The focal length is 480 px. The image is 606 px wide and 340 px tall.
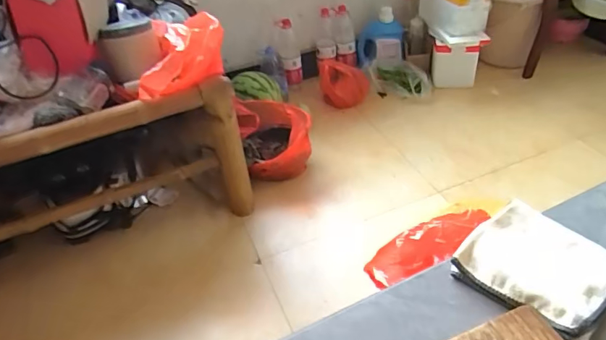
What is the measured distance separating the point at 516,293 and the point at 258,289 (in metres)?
0.911

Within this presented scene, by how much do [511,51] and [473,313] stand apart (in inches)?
66.96

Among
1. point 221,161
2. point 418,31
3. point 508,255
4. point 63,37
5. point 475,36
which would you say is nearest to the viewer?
point 508,255

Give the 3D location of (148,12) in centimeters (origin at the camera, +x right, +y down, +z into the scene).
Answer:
(-45.9, -47.0, 142.7)

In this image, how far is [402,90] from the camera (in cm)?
183.0

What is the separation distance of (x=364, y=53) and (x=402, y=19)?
11.56 inches

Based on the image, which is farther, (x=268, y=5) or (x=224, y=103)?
(x=268, y=5)

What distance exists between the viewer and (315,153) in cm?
166.6

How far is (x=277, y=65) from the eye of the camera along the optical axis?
1.804 m

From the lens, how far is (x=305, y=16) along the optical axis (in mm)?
1812

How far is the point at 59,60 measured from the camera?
114.1 cm

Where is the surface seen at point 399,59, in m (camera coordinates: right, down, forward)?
(0.399, -0.457, 1.945)

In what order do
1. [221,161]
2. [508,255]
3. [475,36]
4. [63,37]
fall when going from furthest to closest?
[475,36] → [221,161] → [63,37] → [508,255]

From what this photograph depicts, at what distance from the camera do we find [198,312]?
4.331ft

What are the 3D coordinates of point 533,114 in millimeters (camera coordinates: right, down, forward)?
(830, -201, 1686)

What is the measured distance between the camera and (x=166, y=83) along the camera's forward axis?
1.150 meters

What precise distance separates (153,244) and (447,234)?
3.306 ft

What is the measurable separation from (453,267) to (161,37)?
1042 millimetres

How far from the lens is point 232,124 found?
125.3 cm

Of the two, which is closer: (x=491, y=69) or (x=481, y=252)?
(x=481, y=252)

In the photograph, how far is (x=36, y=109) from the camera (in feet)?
3.854

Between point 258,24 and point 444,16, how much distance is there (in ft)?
2.271

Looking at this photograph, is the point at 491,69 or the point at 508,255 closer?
the point at 508,255
